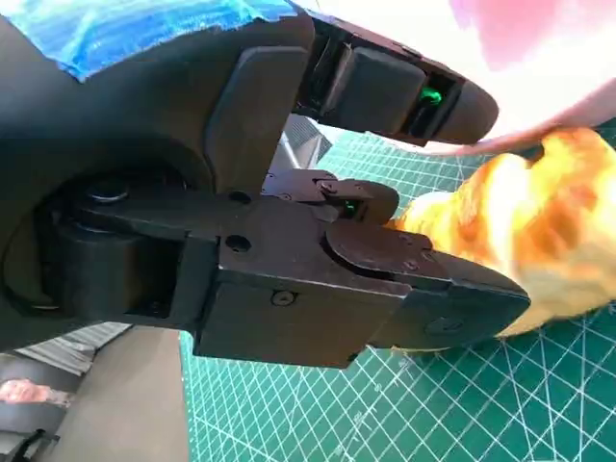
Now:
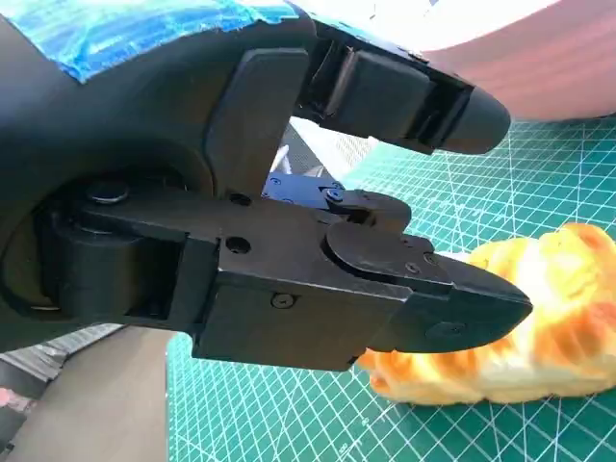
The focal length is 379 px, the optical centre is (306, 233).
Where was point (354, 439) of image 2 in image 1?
[368, 406]
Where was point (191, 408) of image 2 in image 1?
[206, 390]
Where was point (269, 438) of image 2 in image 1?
[283, 412]
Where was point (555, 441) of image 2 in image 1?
[580, 389]
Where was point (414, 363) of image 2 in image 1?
hidden
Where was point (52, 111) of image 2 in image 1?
on the gripper
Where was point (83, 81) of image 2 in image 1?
on the gripper
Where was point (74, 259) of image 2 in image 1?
on the gripper
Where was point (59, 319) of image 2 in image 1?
on the gripper
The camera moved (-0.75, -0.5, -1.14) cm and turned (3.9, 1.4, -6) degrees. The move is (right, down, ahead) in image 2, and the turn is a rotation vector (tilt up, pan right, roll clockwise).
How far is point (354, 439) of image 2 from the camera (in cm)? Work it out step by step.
In image 1: (368, 406)
Lens distortion: small
Corrected for the turn = (368, 406) rotated by (-3.9, -1.4, 6) degrees = (340, 443)
Shift in x = 340 - 354 = -14 px
Pixels from centre = 340 - 306 = 34 px
Depth = (focal length × move right - pixels from centre × move ahead) / shift = (379 × (-0.75) - 34 × (-1.14)) / (-14) = (-284.25 - (-38.76)) / (-14) = -245.49 / (-14) = 17.5 cm
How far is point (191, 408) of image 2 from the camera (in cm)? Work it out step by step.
In image 1: (206, 390)
Lens distortion: small
Corrected for the turn = (206, 390) rotated by (-3.9, -1.4, 6) degrees = (175, 410)
Shift in x = 175 - 191 = -16 px
Pixels from centre = 175 - 306 = -131 px
Depth = (focal length × move right - pixels from centre × move ahead) / shift = (379 × (-0.75) - (-131) × (-1.14)) / (-16) = (-284.25 - 149.34) / (-16) = -433.59 / (-16) = 27.1 cm
